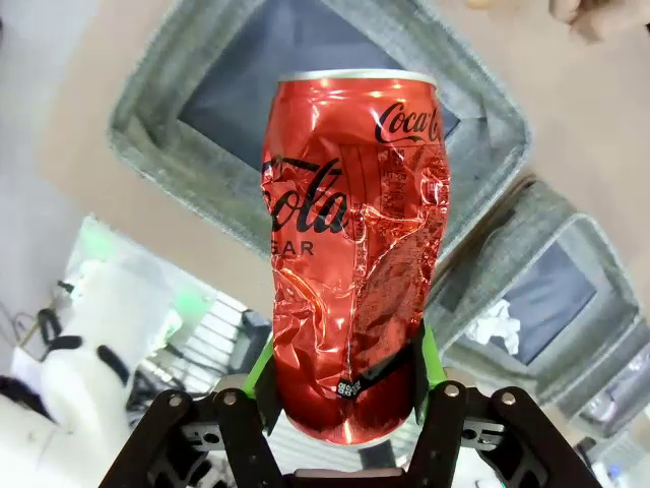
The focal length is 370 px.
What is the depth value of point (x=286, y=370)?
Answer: 11.8 cm
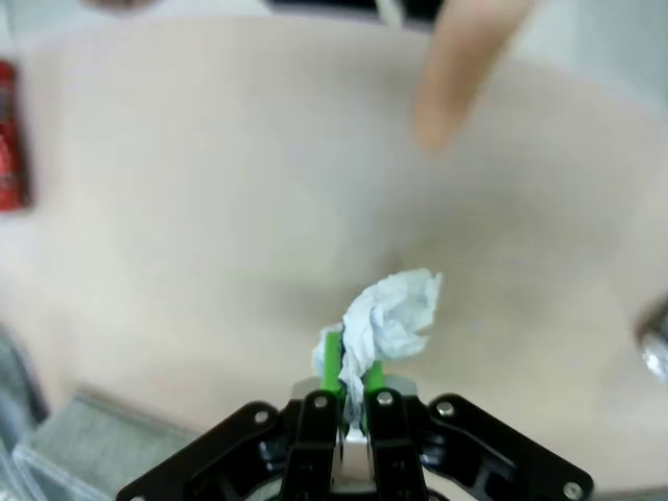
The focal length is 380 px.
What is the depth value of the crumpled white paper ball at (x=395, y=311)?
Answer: 13.2 cm
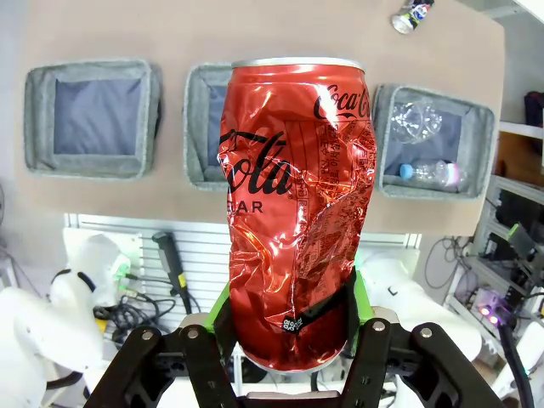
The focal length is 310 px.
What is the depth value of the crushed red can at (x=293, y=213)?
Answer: 10.0 cm
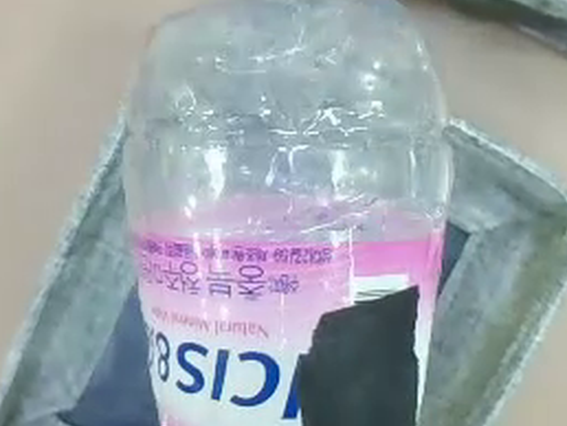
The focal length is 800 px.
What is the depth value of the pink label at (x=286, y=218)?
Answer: 10.1 cm
